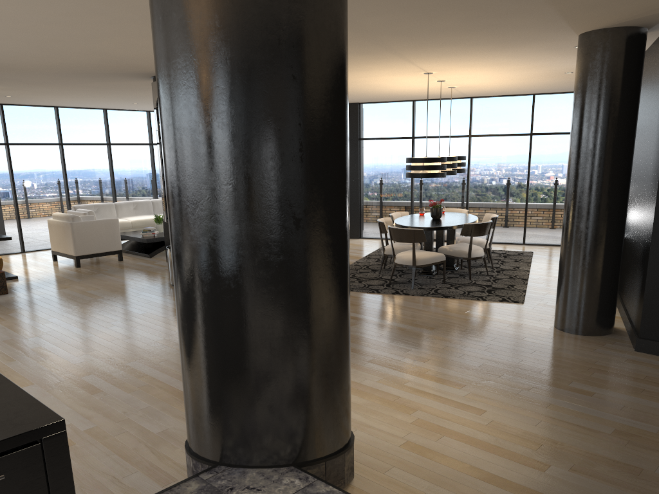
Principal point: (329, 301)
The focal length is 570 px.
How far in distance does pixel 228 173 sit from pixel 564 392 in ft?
9.94

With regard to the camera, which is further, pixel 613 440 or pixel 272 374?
pixel 613 440

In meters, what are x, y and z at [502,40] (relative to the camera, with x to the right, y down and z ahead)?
(1.62, -2.44, 5.31)

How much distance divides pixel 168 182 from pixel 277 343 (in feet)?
2.98

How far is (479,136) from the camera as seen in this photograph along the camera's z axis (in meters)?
10.7

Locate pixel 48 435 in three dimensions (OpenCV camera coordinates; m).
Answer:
(-0.73, 0.35, 1.47)

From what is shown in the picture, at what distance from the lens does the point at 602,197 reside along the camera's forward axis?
5.14m

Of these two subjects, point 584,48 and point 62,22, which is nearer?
point 62,22

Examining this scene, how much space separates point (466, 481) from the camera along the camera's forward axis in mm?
3085

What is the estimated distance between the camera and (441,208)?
850 cm

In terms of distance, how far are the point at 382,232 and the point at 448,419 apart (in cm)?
469

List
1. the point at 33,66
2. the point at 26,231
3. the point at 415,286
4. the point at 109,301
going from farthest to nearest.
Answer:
the point at 26,231, the point at 415,286, the point at 109,301, the point at 33,66

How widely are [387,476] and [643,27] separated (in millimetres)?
4380

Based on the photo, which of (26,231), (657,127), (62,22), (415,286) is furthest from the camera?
(26,231)

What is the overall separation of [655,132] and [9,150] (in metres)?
10.5

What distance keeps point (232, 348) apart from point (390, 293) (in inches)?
186

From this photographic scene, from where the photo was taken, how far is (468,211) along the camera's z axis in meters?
9.47

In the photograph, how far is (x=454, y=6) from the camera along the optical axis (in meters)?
4.02

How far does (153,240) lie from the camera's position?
1011cm

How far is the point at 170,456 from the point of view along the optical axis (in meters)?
3.40

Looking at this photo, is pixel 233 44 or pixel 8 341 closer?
pixel 233 44

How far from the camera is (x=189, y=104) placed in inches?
96.7

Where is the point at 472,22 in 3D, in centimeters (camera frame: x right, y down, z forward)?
(115, -223, 455)
